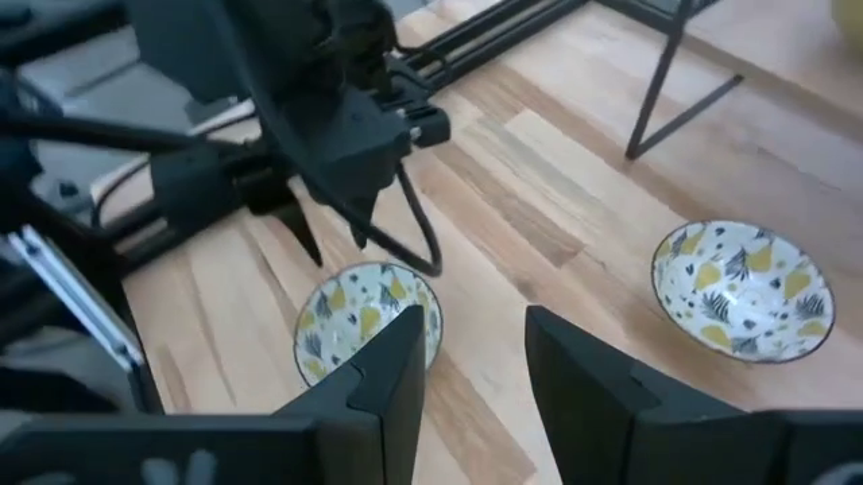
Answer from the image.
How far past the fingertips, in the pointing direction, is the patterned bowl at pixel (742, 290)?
~23cm.
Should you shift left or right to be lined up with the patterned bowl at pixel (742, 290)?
Right.
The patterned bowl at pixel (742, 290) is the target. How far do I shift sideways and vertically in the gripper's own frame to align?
25cm right; 11cm down.
